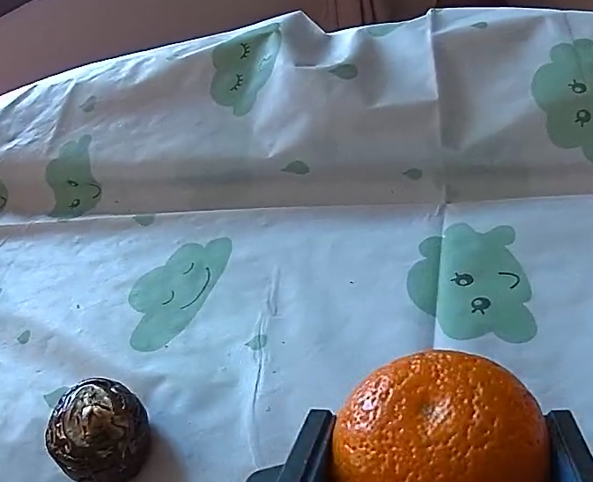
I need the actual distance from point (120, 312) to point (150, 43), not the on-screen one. 58.4 inches.
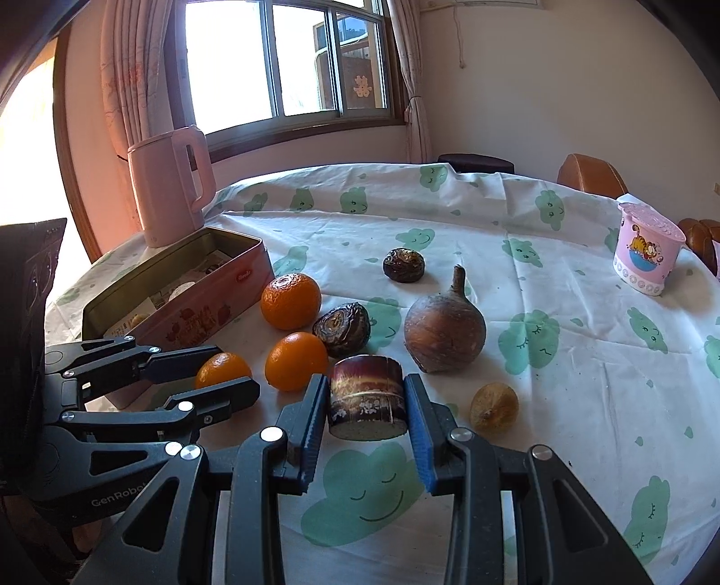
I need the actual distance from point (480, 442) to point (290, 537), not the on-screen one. 3.8 inches.
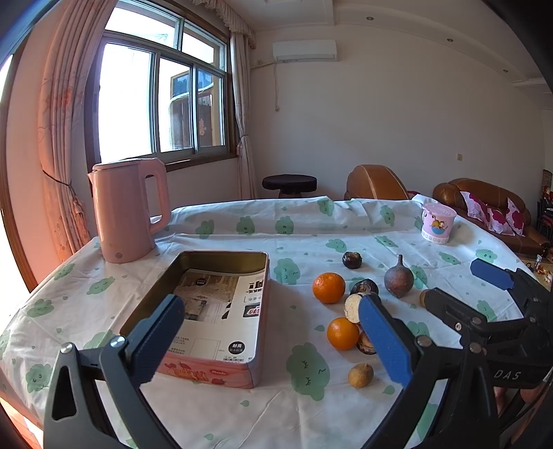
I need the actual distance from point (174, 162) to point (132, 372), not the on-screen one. 64.7 inches.
